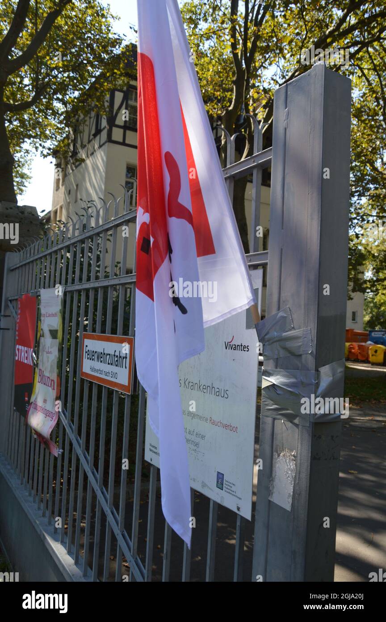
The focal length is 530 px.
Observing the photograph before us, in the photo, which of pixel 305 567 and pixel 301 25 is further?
pixel 301 25

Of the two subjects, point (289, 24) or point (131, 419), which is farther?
point (289, 24)

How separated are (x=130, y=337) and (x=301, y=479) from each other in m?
1.34

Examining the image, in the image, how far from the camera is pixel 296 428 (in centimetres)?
173

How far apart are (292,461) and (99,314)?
6.11 ft

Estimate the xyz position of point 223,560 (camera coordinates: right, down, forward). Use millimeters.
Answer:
(245, 2024, 4316)

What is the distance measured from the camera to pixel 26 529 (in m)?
4.66

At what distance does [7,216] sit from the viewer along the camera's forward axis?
641 centimetres

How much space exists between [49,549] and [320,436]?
111 inches

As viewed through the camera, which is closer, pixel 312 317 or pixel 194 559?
pixel 312 317

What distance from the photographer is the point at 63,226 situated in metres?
4.04

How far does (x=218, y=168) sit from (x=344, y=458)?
23.1 ft

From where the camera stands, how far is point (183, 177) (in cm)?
192

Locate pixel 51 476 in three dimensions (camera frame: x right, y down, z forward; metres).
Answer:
(-1.10, 1.29, 4.14)

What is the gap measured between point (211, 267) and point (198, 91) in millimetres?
676

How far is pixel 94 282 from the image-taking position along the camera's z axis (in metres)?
3.35

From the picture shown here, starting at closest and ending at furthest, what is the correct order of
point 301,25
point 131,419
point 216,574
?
1. point 216,574
2. point 131,419
3. point 301,25

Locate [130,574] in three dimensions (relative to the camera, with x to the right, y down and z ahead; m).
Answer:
(-0.33, 1.38, 2.79)

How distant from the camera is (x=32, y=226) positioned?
6.53 metres

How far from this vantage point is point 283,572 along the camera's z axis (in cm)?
176

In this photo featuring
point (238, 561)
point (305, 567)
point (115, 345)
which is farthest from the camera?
point (115, 345)

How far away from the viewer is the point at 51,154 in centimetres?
1440

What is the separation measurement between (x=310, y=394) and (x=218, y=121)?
1584cm
